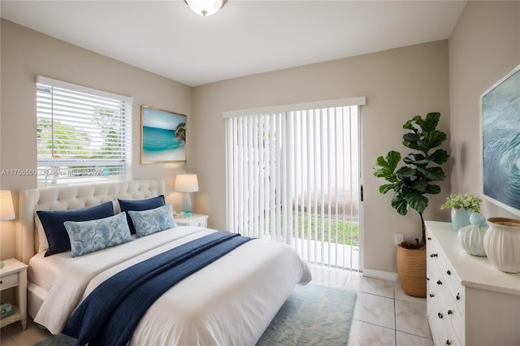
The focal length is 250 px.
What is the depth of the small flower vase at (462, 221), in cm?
175.6
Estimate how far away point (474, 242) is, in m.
1.393
